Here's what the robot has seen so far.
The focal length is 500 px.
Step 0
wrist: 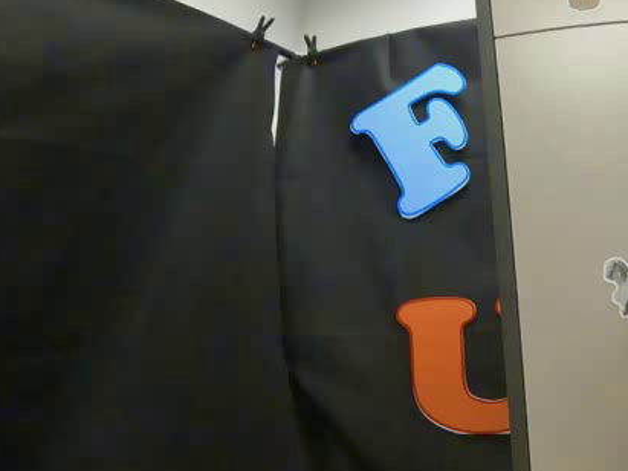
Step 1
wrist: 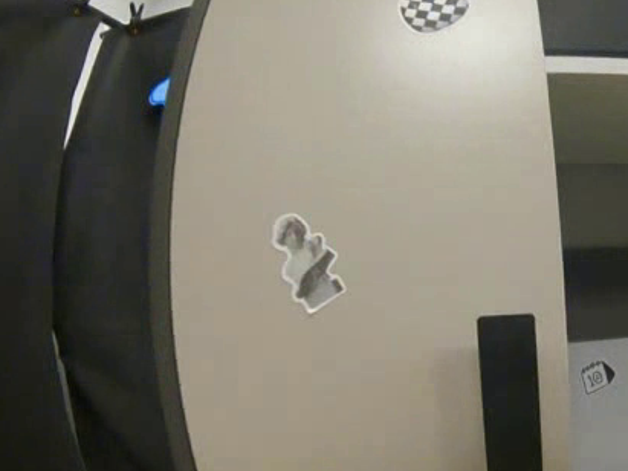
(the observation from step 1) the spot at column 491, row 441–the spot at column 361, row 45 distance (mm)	119
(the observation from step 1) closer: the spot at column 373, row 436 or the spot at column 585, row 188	spot at column 373, row 436
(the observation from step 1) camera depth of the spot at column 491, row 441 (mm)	93
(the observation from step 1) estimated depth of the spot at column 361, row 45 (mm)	127
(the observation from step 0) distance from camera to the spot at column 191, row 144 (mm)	1159
